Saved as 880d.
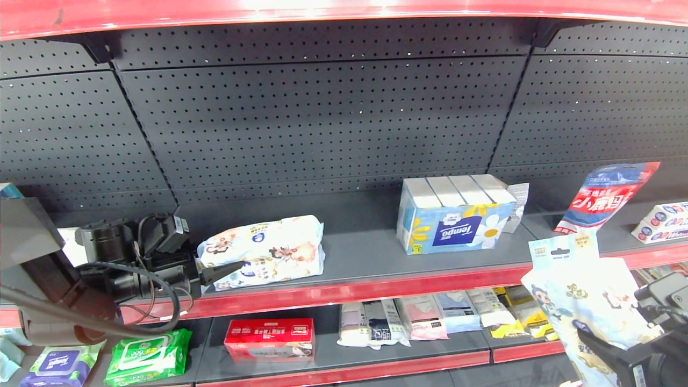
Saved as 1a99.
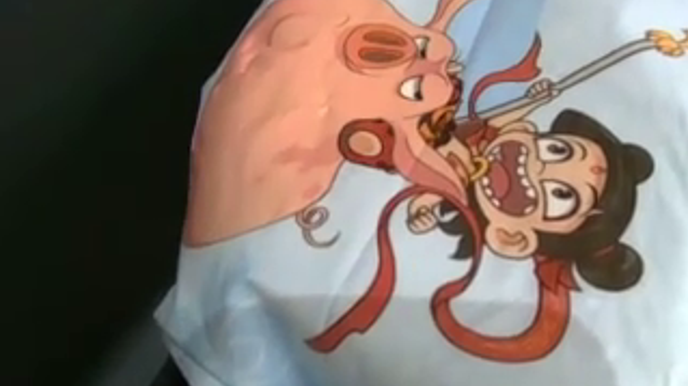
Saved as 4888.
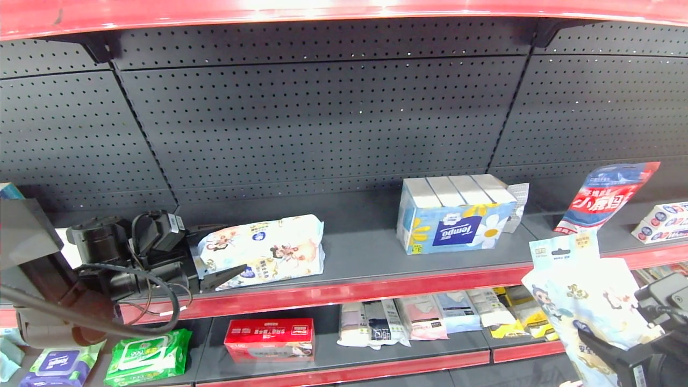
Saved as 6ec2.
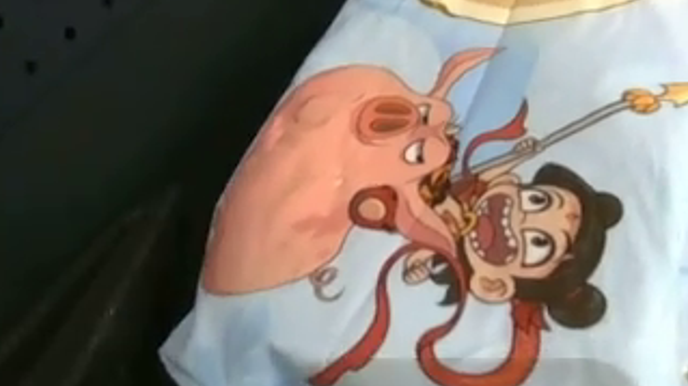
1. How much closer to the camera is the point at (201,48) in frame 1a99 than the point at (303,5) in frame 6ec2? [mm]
65
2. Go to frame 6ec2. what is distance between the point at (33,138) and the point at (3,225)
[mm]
44
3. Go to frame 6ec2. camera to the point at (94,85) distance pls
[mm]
352
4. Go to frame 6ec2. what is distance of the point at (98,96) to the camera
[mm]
348
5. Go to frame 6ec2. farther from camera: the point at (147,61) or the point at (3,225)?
point at (147,61)
